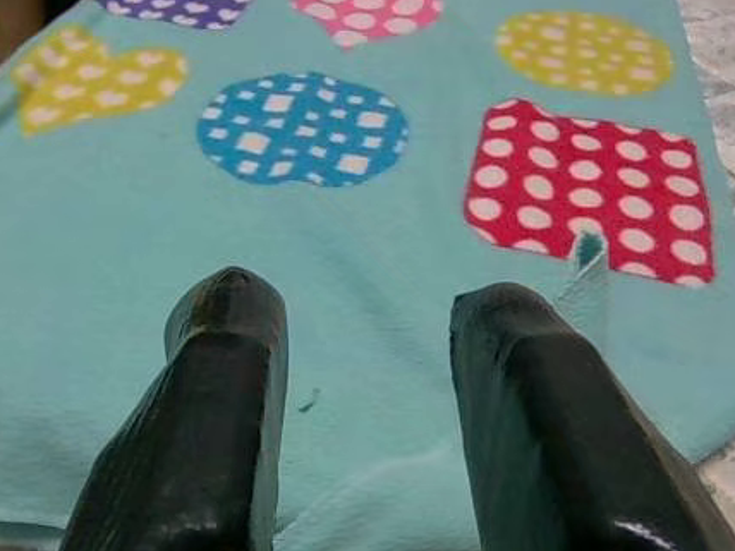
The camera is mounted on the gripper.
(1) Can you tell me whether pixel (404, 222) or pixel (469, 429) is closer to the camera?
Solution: pixel (469, 429)
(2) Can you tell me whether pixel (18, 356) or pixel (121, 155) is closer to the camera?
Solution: pixel (18, 356)
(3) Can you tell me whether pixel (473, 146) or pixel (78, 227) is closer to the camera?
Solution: pixel (78, 227)
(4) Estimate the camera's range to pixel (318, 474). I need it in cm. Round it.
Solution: 27 centimetres
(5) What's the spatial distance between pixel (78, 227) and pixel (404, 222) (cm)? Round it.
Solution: 17 centimetres
